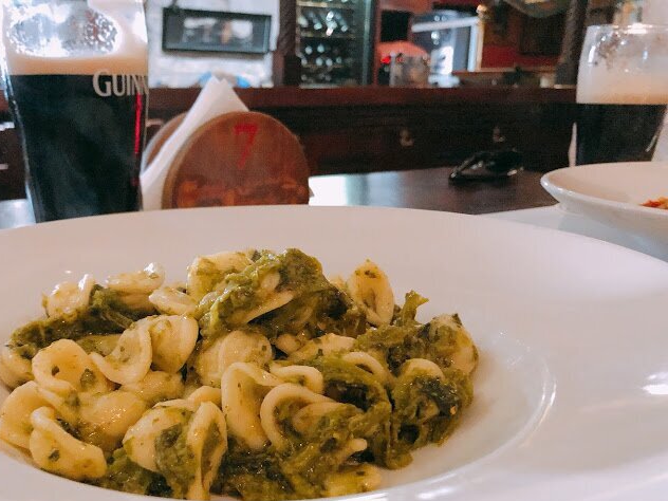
I'd like the distance from the camera to the guinness glass at pixel (622,92).
(1) 2432 millimetres
(2) 1531 millimetres
(3) 3865 millimetres
(4) 963 millimetres
4
State how much farther from the camera the napkin holder at pixel (233,163) is than the point at (155,344).
(1) 94 millimetres
(2) 271 millimetres
(3) 159 millimetres
2
Distance from camera: which is greater, the point at (400,420) or the point at (51,0)?
(1) the point at (400,420)
(2) the point at (51,0)
2
How far back from the lens is the point at (254,478)?
(1) 1784 millimetres
(2) 841 millimetres
(3) 1225 millimetres
(4) 577 millimetres
4
